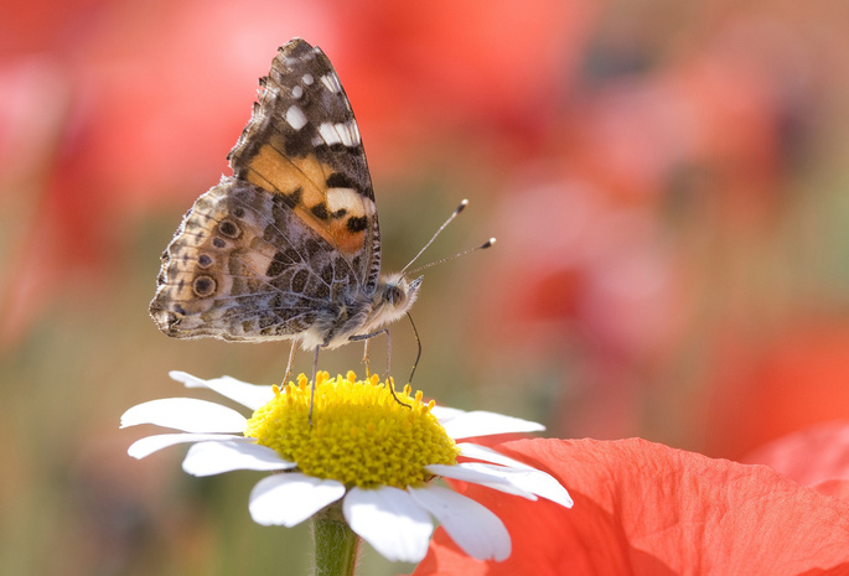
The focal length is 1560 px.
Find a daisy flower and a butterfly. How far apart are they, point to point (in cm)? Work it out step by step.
Daisy flower: pixel (352, 461), depth ≈ 15.4 cm
Butterfly: pixel (286, 227), depth ≈ 19.1 cm
Difference in the image plane ≈ 2.6 cm
Depth difference = 19.1 - 15.4 = 3.7 cm
Total distance = √(difference in the image plane² + depth difference²) = √(2.6² + 3.7²) = 4.5 cm
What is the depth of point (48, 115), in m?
0.211
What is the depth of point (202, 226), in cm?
18.6
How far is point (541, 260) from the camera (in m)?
0.264
